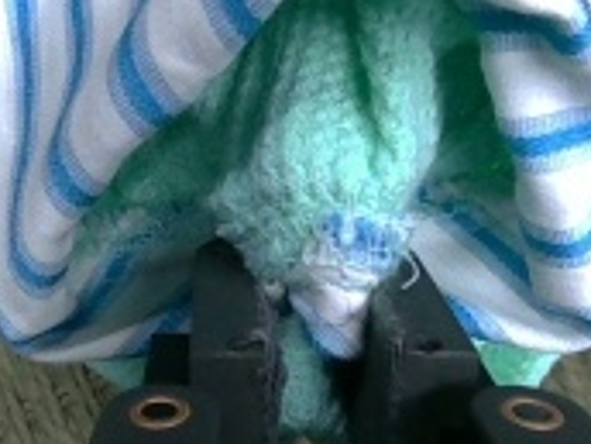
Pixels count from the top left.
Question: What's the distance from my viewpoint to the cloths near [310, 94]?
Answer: 88 millimetres

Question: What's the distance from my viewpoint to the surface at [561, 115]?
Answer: 82 millimetres

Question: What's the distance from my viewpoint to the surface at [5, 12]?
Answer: 86 millimetres

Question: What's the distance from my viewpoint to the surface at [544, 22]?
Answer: 77 millimetres

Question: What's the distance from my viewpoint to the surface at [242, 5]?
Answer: 74 millimetres

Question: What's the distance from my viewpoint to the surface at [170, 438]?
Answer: 66 millimetres

